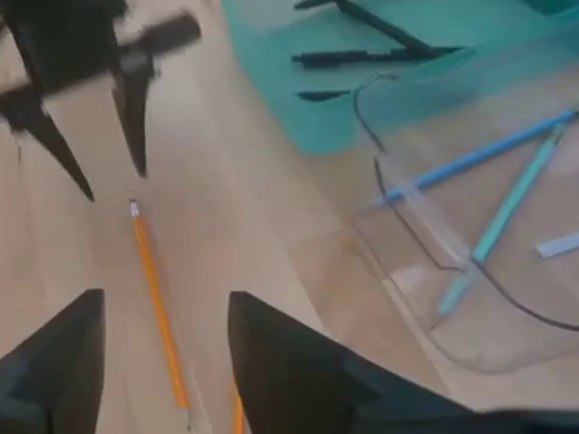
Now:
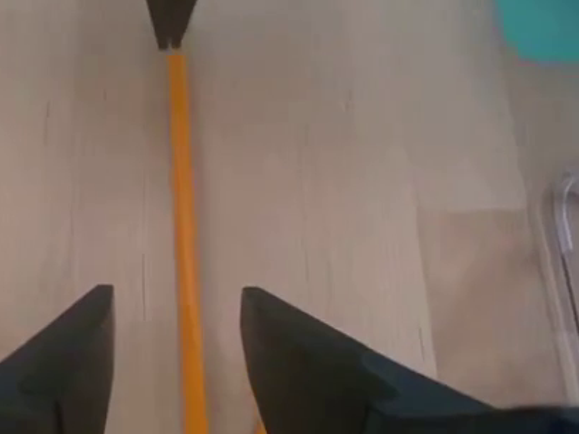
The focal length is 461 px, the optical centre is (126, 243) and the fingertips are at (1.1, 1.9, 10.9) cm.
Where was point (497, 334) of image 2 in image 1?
[349, 294]
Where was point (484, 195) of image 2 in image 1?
[317, 227]
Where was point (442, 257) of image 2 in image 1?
[305, 265]
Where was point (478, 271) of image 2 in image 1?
[327, 265]
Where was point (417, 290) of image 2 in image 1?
[298, 286]
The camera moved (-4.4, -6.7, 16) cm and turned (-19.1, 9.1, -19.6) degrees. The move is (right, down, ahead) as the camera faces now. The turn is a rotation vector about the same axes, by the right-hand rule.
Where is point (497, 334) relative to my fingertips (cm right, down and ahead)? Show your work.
Same point in image 1: (349, 294)
Lens distortion: small
With the camera's turn undone = (349, 294) rotated by (19.1, -9.1, 19.6) degrees = (262, 199)
Parallax in x = 262 − 497 = -235 px
Pixels from centre = 262 − 126 = 136 px
Depth = (focal length × move right − pixels from centre × move ahead) / parallax = (461 × (-4.4) − 136 × 16) / (-235) = (-2028.4 − 2176) / (-235) = -4204.4 / (-235) = 17.9 cm
Right of the camera ≈ 14.6 cm
Down from the camera ≈ 3.6 cm
From the fingertips = (right, down, depth) − fingertips = (14.6, 3.6, 17.9) − (1.1, 1.9, 10.9) = (13.5, 1.7, 7.0) cm
Between the fingers? no
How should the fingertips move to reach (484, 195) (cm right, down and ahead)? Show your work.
Same point in image 1: (317, 227)
Lens distortion: small
With the camera's turn undone = (317, 227) rotated by (19.1, -9.1, 19.6) degrees = (264, 128)
Parallax in x = 264 − 484 = -220 px
Pixels from centre = 264 − 126 = 138 px
Depth = (focal length × move right − pixels from centre × move ahead) / parallax = (461 × (-4.4) − 138 × 16) / (-220) = (-2028.4 − 2208) / (-220) = -4236.4 / (-220) = 19.3 cm
Right of the camera ≈ 15.2 cm
Down from the camera ≈ -2.0 cm
From the fingertips = (right, down, depth) − fingertips = (15.2, -2.0, 19.3) − (1.1, 1.9, 10.9) = (14.1, -3.9, 8.4) cm
Between the fingers? no
